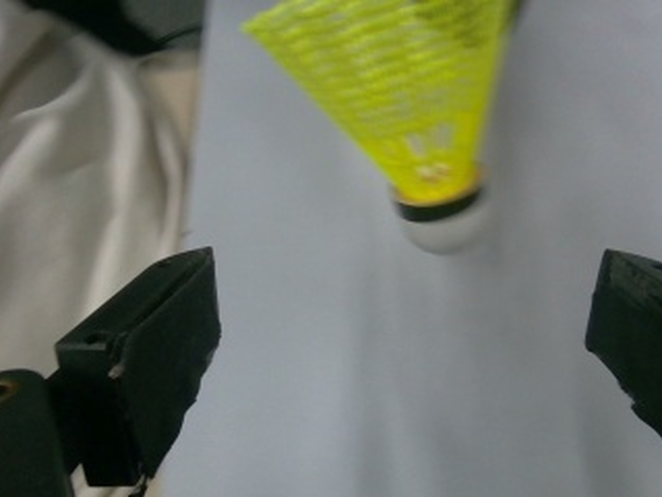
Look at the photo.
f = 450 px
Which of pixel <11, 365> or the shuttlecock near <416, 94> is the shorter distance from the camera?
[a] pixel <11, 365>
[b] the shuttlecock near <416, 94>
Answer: b
